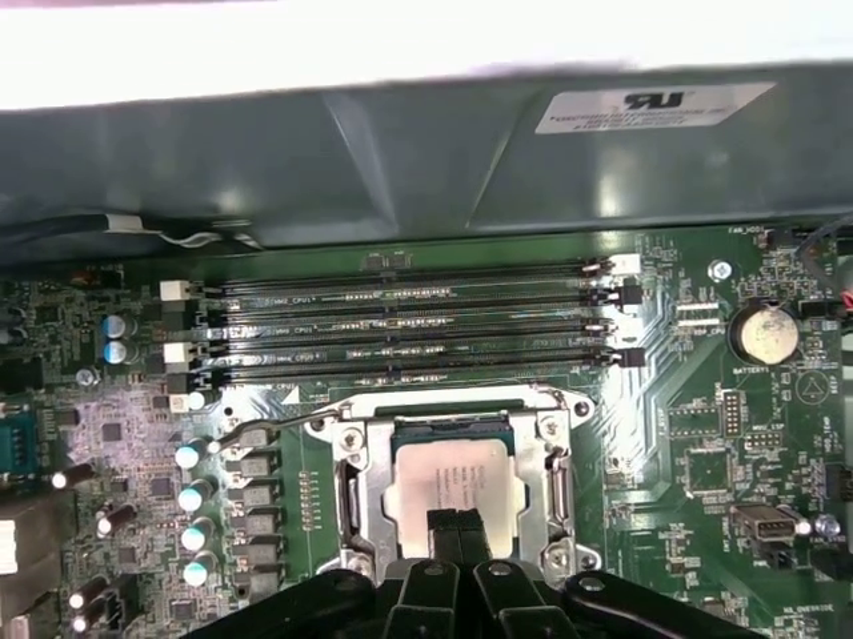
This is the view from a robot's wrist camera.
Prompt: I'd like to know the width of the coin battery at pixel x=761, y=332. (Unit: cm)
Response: approx. 2.4 centimetres

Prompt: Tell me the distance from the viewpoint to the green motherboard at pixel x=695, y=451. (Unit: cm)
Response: approx. 19.0 centimetres

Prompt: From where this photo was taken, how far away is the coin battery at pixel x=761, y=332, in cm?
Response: approx. 18.3 centimetres

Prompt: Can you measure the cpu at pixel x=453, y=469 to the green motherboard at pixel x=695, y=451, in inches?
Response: approx. 3.5 inches

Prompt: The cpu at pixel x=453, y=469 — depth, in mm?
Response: approx. 181 millimetres

